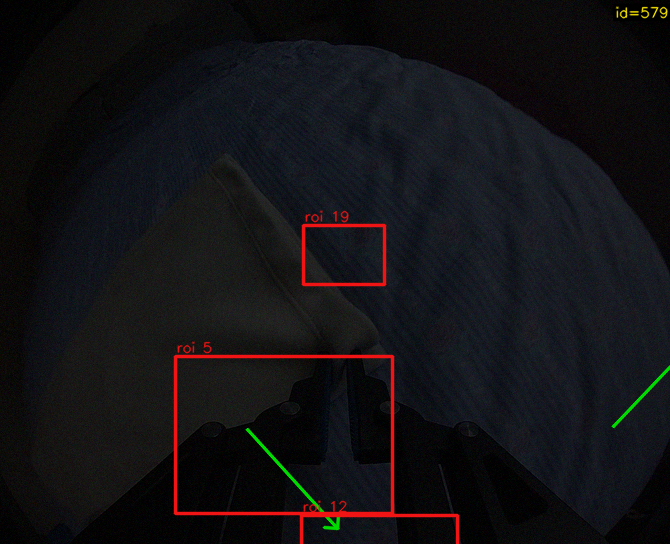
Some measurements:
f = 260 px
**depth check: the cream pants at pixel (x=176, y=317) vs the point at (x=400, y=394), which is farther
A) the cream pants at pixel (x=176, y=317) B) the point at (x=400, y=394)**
A

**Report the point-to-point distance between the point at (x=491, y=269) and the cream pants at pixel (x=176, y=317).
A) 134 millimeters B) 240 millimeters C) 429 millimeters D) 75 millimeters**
B

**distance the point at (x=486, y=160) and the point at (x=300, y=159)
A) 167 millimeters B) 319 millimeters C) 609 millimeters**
A

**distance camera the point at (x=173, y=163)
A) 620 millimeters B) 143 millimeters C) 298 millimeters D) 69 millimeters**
C

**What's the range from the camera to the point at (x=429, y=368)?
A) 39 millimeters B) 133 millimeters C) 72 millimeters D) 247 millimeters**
B

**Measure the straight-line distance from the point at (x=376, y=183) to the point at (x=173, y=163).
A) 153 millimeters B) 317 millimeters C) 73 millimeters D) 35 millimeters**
B

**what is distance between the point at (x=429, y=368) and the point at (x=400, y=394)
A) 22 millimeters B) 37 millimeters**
A

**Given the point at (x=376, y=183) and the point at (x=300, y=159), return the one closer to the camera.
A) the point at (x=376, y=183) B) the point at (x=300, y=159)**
A

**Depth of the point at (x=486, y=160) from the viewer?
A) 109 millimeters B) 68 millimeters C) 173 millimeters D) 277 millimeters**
C

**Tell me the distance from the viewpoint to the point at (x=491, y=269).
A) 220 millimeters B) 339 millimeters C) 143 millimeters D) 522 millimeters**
C

